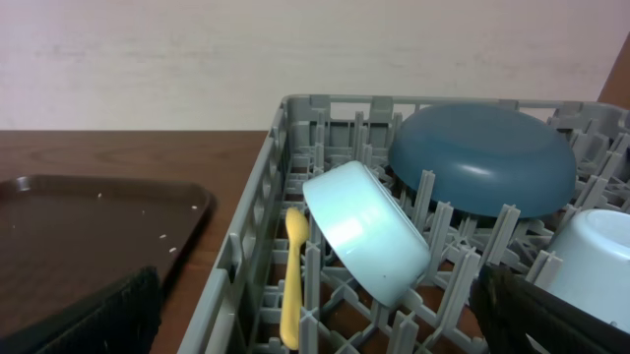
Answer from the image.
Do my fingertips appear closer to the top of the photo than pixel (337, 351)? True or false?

True.

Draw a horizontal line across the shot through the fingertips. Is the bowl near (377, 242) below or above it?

Above.

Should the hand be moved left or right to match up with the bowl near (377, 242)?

Right.

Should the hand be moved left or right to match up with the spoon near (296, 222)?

Left.

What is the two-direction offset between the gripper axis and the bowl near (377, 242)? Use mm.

42 millimetres right, then 54 millimetres down.

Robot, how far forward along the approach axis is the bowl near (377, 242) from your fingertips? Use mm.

99 millimetres.

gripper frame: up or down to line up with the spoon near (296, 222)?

Down.

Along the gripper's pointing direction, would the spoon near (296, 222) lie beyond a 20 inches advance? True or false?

False.

